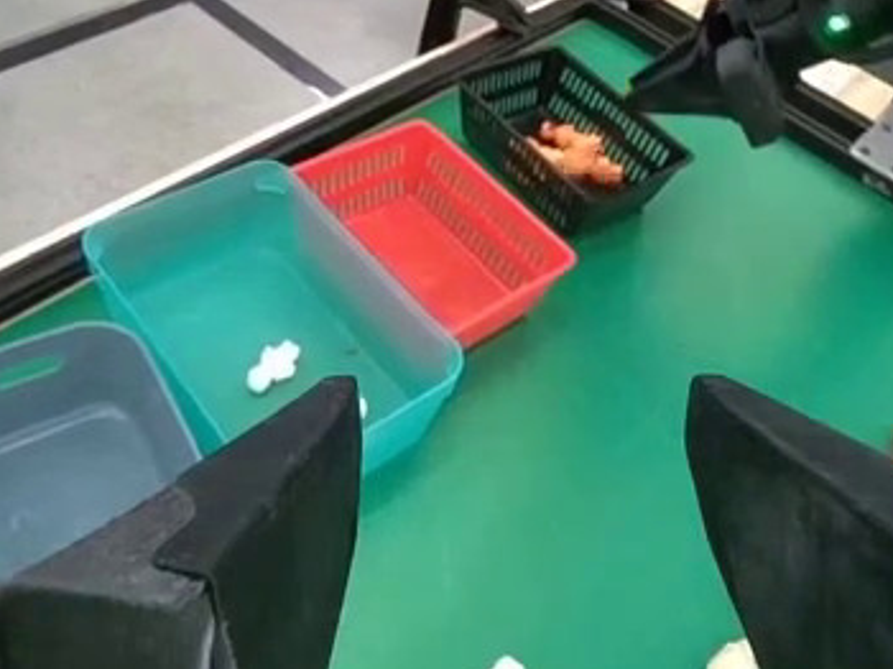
Input: If the gripper moves right, does it get farther from the grey bin near (47, 430)?
Output: yes
Input: Gripper fingertips to the teal bin near (233, 269), straight line: at most 93 cm?
Output: yes
Input: Compared to the grey bin near (47, 430), is the teal bin near (233, 269) down or up on screen?
Output: up
